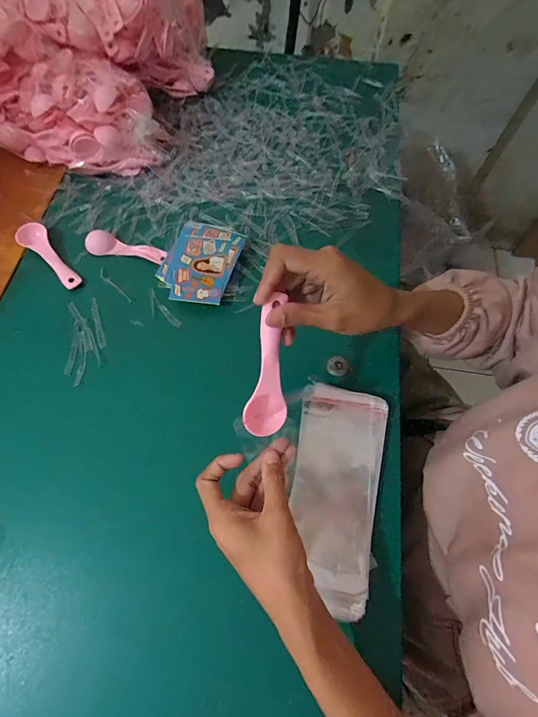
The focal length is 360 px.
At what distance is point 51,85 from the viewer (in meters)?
0.454

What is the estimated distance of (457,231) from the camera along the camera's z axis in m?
0.530

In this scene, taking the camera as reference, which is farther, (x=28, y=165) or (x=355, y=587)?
(x=28, y=165)

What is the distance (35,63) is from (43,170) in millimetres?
125

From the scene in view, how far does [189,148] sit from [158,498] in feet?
1.643

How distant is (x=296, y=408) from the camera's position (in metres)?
0.376

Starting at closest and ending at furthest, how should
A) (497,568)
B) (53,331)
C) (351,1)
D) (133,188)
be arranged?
(497,568)
(53,331)
(133,188)
(351,1)

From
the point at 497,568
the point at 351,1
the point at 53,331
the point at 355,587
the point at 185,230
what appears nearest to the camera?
the point at 497,568

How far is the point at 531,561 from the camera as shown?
234 mm

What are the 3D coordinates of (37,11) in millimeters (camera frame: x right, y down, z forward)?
(-309, -464, 480)

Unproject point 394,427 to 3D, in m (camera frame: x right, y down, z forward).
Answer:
(0.130, 0.071, 0.374)

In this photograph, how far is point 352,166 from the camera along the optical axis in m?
0.508

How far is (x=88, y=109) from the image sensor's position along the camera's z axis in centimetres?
45.4

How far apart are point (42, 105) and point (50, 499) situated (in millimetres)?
476

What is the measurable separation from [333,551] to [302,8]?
1.191 metres

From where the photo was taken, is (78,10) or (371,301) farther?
(78,10)

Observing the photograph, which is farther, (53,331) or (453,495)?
(53,331)

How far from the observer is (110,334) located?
0.419 m

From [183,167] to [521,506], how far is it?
0.560 m

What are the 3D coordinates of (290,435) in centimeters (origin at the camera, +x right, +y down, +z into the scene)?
(2.3, 7.9, 37.0)

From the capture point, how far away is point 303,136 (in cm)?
54.9

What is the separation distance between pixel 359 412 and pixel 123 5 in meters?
0.603

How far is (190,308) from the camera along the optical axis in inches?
16.69
